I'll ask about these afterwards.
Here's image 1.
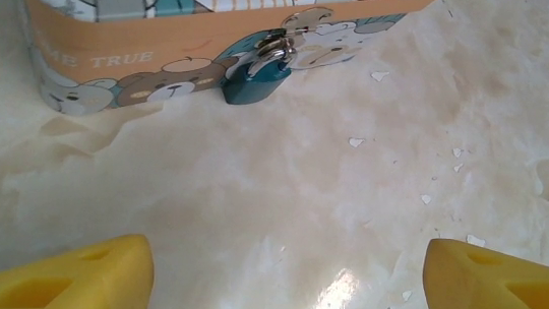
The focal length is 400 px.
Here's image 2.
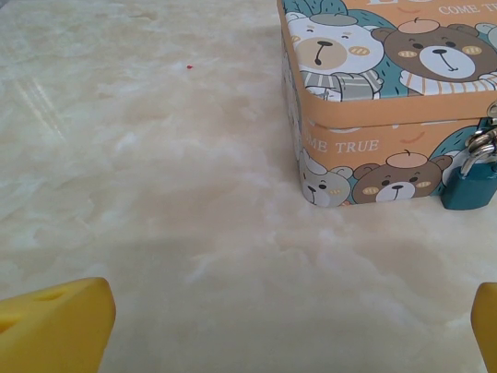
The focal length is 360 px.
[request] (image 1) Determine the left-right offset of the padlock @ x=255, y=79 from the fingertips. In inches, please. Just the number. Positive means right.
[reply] -0.6
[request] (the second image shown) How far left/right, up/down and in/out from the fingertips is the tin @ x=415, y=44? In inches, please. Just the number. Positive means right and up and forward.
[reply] (2.2, 2.0, 4.1)
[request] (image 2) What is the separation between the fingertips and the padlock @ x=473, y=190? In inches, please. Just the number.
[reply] 5.1
